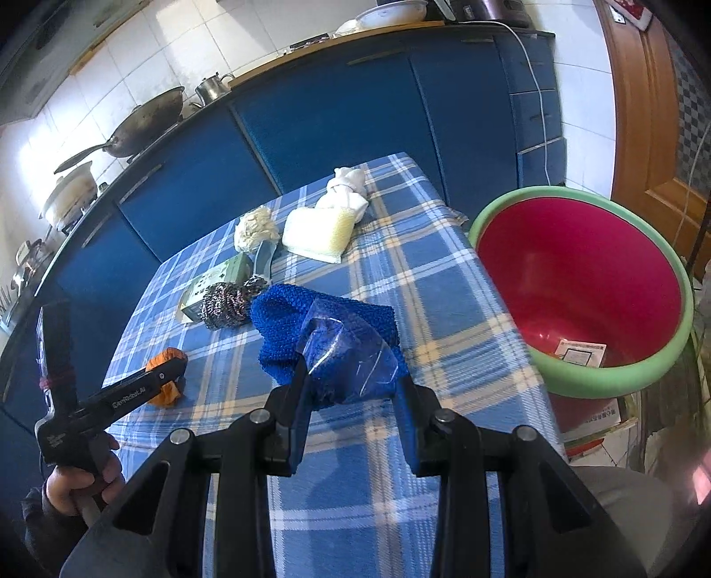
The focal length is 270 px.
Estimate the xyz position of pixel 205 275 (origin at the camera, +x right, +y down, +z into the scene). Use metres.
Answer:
(-0.175, -0.022, 0.291)

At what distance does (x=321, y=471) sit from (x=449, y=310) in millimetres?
127

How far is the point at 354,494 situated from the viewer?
0.372 ft

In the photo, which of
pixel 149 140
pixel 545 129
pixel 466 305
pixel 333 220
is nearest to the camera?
pixel 466 305

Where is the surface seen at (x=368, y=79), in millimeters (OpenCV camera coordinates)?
(40, -535, 525)

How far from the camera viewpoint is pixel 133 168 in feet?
1.45

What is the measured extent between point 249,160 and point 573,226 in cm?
65.4

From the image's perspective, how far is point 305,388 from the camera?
0.312ft

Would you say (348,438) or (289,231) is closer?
(348,438)

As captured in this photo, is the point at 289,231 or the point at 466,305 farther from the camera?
the point at 289,231

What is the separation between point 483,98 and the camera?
0.63m

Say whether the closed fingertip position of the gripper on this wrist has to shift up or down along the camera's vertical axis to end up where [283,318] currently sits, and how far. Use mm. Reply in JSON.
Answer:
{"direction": "up", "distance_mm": 25}

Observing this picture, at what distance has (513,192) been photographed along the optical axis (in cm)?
25.5

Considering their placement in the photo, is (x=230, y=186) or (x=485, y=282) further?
(x=230, y=186)

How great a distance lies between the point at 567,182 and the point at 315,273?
141.7cm

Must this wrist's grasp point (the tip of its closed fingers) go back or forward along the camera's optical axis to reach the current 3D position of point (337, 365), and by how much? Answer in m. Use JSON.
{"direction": "back", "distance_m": 0.025}

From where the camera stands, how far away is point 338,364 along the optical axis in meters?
0.10

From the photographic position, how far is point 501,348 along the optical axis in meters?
0.14

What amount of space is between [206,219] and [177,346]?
1.489 feet

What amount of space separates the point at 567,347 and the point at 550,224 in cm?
20.2

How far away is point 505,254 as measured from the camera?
0.29 meters

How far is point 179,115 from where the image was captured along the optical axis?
0.62 m

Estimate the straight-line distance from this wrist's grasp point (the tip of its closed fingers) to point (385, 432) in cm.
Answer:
4.2

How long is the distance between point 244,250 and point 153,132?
719 millimetres

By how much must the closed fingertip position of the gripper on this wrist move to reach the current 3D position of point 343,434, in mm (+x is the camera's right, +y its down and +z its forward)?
(-6, 43, 11)

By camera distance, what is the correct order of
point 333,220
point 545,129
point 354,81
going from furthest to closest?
point 545,129 > point 354,81 > point 333,220

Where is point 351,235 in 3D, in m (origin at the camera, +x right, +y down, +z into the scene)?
(-0.001, -0.056, 0.257)
